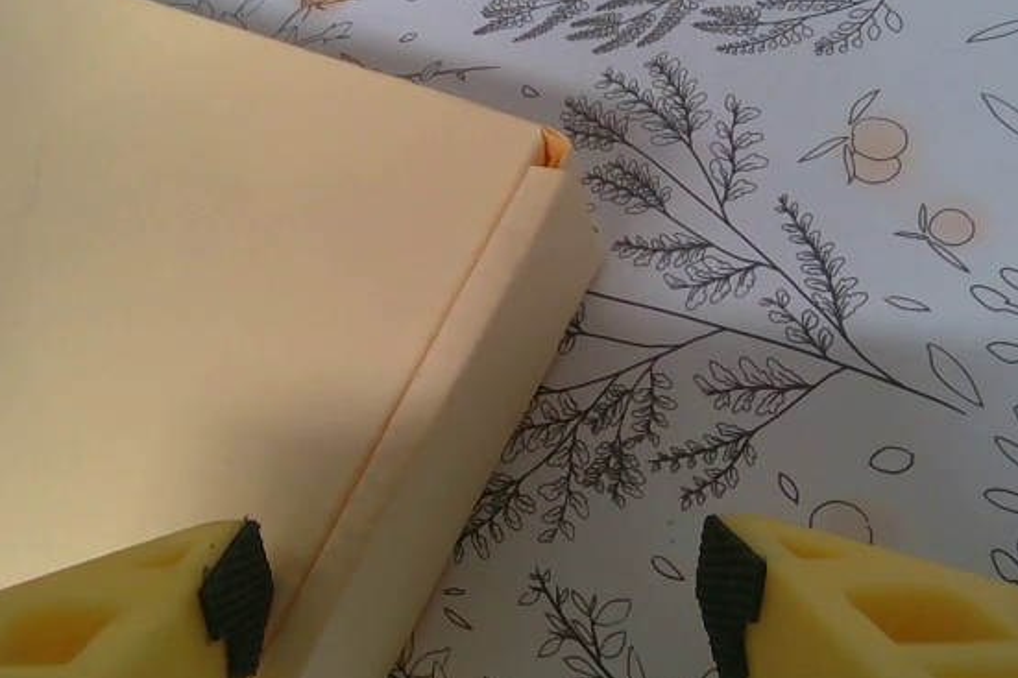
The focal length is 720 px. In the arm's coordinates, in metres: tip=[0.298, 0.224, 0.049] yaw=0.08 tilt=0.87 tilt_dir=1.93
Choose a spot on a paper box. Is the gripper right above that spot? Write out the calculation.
Paper box: at (215, 272)
Going straight down, the gripper lands at: (549, 554)
Gap right in the image ≈ -0.044 m
Gap up in the image ≈ 0.044 m
Image right, in the arm's axes = (cos(yaw), sin(yaw)) = (cos(0.08), sin(0.08)) = (0.997, 0.080)
Image up, in the arm's axes = (-sin(yaw), cos(yaw)) = (-0.080, 0.997)
Move = gap right × image right + gap up × image up = -0.044 × (0.997, 0.080) + 0.044 × (-0.080, 0.997) = (-0.047, 0.040) m
New position = tip + move = (0.298, 0.224) + (-0.047, 0.040) = (0.251, 0.264) m
Length of the move = √((-0.047)² + 0.040²) = 0.062 m
Lined up (within 0.02 m)? 0.062 ≥ 0.02, so no
